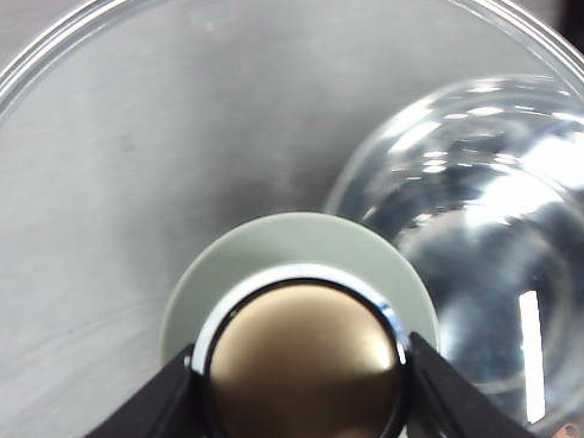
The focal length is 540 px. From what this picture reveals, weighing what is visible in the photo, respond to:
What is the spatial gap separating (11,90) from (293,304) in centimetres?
10.7

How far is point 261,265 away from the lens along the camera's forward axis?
12.1 cm

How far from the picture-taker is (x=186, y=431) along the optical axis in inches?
3.80

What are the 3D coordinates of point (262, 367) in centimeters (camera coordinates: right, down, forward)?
(-0.6, 2.9, 10.5)

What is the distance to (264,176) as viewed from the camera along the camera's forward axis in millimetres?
449

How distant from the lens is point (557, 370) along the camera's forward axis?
36.9cm

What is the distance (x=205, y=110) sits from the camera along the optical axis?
46.3 cm

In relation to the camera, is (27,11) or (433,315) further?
(27,11)

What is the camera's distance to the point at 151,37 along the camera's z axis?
480 millimetres

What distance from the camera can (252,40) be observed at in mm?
478

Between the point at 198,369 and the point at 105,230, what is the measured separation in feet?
1.166

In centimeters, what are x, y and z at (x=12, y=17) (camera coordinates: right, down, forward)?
(-24.5, -17.7, 48.7)

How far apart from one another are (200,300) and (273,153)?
0.335m

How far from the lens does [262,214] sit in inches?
17.39

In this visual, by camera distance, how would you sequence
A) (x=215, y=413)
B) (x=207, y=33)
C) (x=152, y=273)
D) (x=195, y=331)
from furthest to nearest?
(x=207, y=33) > (x=152, y=273) > (x=195, y=331) > (x=215, y=413)

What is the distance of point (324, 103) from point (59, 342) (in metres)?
0.285

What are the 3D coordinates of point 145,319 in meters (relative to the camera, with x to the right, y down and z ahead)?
(-0.113, 0.078, 0.423)

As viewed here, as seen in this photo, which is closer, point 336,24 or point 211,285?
point 211,285

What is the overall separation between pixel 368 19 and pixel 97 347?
357 millimetres

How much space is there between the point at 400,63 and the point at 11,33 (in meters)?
0.341

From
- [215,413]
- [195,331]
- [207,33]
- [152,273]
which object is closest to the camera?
[215,413]

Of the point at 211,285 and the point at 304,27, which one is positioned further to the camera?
the point at 304,27

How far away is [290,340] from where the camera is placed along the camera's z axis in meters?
0.106
